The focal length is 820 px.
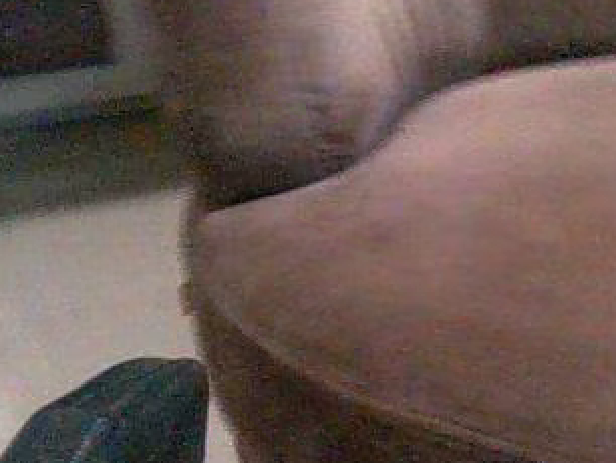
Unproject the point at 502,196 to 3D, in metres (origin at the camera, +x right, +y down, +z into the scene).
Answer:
(0.117, -0.021, 0.488)

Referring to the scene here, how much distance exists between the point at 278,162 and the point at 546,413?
0.261 m

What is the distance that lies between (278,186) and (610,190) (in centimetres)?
21.9

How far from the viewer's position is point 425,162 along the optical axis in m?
0.554

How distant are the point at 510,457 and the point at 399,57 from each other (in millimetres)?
356

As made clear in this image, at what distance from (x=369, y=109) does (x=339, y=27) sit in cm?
6.5

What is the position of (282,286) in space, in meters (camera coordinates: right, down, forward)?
(-0.014, 0.033, 0.482)

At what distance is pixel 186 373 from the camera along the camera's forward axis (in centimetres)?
9.8

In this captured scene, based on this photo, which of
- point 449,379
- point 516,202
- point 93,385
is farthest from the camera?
point 516,202

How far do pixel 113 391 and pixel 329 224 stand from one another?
16.87 inches

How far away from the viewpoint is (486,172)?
20.44 inches

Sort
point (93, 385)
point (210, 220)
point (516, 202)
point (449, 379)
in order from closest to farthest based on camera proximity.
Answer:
point (93, 385), point (449, 379), point (516, 202), point (210, 220)

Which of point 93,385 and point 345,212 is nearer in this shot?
point 93,385

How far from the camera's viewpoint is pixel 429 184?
522mm

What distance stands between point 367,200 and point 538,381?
0.187m

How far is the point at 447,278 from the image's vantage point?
17.20 inches

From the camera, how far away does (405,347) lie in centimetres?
41.5

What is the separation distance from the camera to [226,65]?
51.4cm

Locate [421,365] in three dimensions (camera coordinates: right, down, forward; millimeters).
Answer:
(57, 67, 405)

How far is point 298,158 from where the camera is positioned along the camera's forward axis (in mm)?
555

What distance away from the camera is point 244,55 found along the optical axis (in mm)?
513

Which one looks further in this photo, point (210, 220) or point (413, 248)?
point (210, 220)
